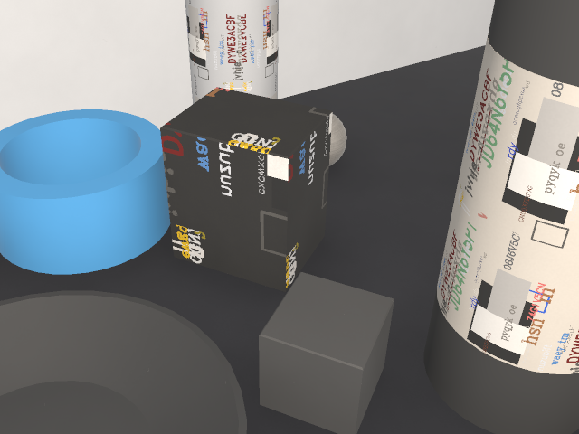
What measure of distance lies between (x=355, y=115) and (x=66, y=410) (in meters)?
0.325

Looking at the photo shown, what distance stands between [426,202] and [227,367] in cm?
19.7

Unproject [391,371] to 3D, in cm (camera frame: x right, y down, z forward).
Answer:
(4.6, 7.0, 28.5)

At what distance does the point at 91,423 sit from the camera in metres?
0.255

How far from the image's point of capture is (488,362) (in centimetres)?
24.3

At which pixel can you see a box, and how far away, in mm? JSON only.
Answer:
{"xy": [248, 184], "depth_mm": 299}

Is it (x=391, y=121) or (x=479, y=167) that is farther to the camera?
(x=391, y=121)

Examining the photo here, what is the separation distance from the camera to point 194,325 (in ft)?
0.891

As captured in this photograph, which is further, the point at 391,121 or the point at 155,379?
the point at 391,121

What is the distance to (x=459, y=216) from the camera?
0.236 meters

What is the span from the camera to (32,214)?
1.033 ft

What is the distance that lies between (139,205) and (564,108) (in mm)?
224

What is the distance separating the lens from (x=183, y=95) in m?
0.583

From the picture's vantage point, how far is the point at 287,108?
1.058 ft

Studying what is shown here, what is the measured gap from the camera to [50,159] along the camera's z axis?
387 millimetres

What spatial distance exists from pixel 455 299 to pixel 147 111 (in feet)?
1.306

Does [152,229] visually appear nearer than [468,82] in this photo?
Yes

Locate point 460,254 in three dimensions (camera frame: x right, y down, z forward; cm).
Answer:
(6.4, 1.4, 23.8)
